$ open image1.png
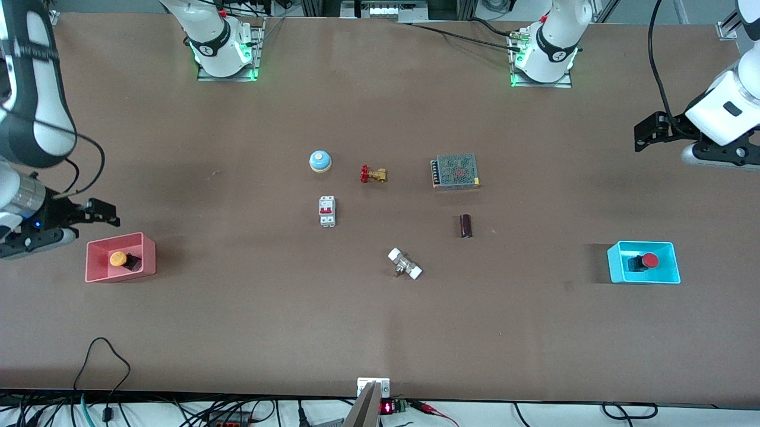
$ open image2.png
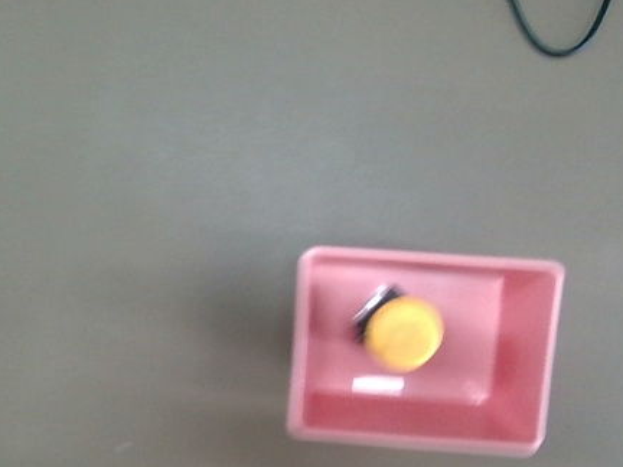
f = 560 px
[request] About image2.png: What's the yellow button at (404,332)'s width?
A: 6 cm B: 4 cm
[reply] B
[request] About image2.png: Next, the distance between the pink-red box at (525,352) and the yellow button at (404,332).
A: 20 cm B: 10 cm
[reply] B
